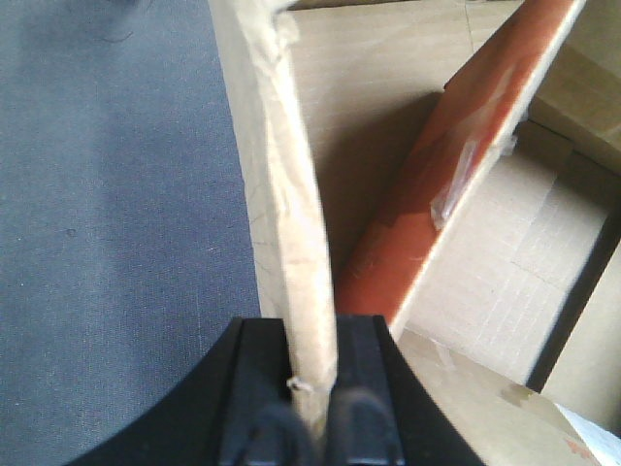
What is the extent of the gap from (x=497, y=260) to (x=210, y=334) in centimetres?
24.4

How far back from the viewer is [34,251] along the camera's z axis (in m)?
0.430

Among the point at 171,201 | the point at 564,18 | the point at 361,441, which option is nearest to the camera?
the point at 361,441

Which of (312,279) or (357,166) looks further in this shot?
(357,166)

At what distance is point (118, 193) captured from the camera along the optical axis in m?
0.458

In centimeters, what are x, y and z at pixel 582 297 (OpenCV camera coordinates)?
(18.1, 5.5, 30.8)

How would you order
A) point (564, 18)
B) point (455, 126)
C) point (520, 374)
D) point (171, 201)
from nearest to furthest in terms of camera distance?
point (564, 18)
point (455, 126)
point (520, 374)
point (171, 201)

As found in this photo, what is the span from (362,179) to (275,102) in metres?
0.209

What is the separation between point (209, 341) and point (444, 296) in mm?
214

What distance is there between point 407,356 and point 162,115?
0.354 metres

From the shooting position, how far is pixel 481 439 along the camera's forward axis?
0.201m

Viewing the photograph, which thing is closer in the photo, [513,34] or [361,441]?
[361,441]

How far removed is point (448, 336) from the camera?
29.4 centimetres

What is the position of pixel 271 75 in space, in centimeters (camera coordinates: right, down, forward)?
(-0.5, -2.6, 9.3)

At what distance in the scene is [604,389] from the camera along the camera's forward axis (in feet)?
0.980

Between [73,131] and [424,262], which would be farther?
[73,131]

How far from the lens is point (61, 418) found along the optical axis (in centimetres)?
38.9

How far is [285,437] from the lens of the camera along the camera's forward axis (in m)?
0.071

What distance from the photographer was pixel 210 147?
0.469 metres

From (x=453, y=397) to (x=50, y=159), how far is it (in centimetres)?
41.5

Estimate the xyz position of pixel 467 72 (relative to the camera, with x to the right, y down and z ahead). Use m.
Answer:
(0.087, -0.072, 0.249)

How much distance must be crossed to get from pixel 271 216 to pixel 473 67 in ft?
0.604

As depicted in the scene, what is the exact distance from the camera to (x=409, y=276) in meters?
0.166
